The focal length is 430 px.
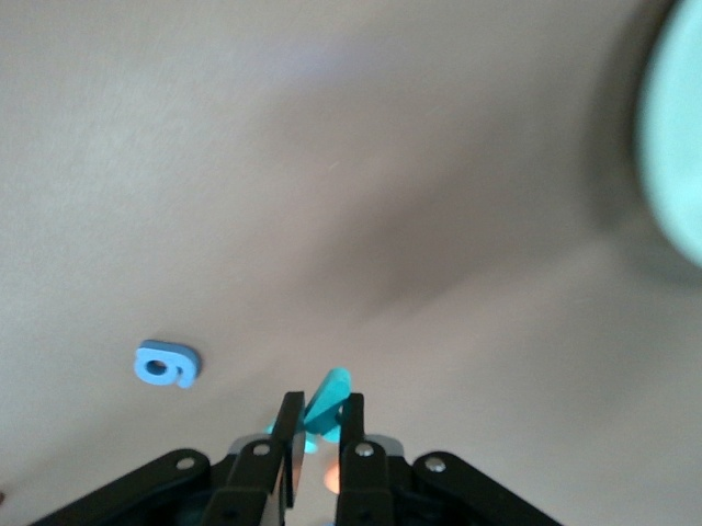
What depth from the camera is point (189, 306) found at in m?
0.232

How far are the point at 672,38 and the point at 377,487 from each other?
0.749ft

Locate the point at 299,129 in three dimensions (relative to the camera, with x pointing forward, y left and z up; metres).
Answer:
(0.205, 0.026, 0.065)

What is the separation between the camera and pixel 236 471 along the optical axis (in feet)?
0.357

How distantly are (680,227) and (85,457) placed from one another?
0.367 metres

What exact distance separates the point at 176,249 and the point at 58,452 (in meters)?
0.156

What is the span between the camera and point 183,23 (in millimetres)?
184

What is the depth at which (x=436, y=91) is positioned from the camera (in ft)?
0.670

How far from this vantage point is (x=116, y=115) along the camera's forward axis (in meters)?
0.195

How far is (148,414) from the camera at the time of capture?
10.00 inches

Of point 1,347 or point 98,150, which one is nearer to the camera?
point 98,150

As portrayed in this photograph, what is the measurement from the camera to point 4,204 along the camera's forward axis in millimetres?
204

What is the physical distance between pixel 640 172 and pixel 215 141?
8.76 inches

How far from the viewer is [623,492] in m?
0.320

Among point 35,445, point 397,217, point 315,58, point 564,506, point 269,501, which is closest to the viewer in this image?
point 269,501

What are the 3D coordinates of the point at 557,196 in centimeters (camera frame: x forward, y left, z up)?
(22.9, -11.0, 3.7)

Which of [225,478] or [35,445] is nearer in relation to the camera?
[225,478]

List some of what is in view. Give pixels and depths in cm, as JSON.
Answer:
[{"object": "green plate", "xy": [679, 164], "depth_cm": 22.1}, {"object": "teal letter", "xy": [329, 396], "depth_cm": 15.2}]
